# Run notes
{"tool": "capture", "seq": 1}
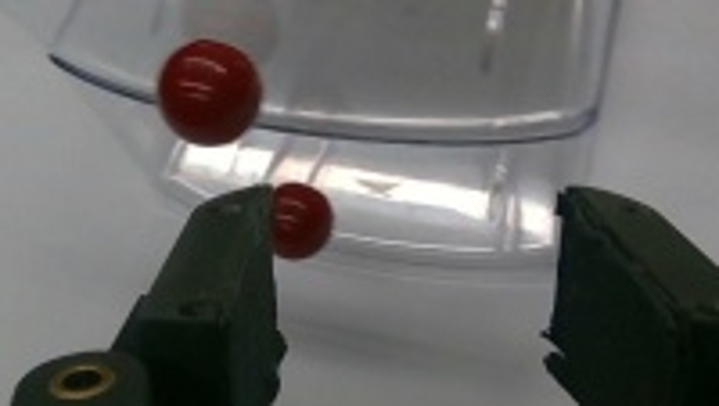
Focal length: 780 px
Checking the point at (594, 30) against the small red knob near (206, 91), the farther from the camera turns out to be the point at (594, 30).
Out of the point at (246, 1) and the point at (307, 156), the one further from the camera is the point at (246, 1).
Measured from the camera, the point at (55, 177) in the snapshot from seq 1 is 24.0 cm away.
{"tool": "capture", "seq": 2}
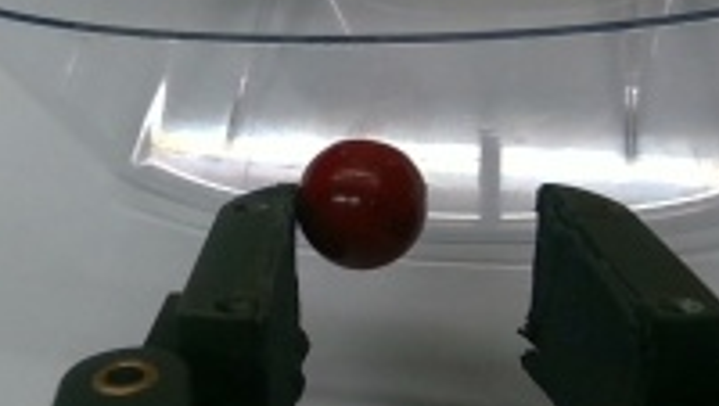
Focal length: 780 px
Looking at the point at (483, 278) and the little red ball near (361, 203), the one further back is the point at (483, 278).
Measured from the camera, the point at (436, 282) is 13.4 cm away.
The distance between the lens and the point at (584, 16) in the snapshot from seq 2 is 16.4 cm.
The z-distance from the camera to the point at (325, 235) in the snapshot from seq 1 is 17.7 cm.
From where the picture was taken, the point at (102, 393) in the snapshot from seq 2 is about 6.5 cm away.
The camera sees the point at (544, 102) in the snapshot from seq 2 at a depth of 15.3 cm.
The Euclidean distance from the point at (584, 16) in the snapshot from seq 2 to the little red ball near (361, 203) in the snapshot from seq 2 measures 9.7 cm.
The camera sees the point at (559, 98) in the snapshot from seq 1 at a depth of 23.5 cm.
